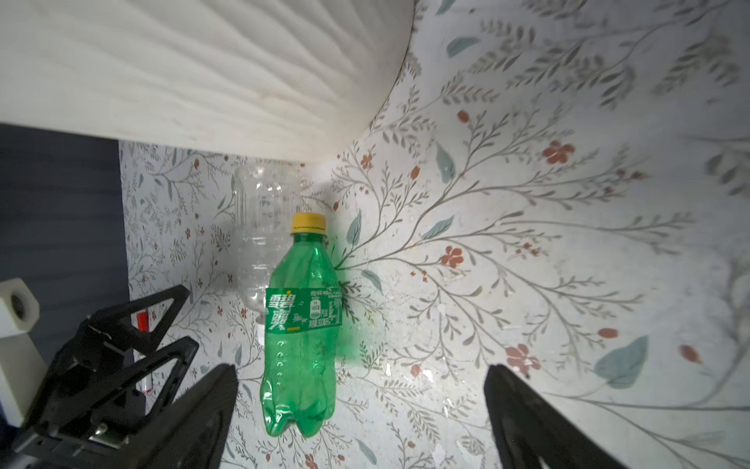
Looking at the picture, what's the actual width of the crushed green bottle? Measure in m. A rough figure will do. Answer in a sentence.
The crushed green bottle is approximately 0.06 m in width.
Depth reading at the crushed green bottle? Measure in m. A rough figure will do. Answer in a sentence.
Measured from the camera, the crushed green bottle is 0.20 m away.
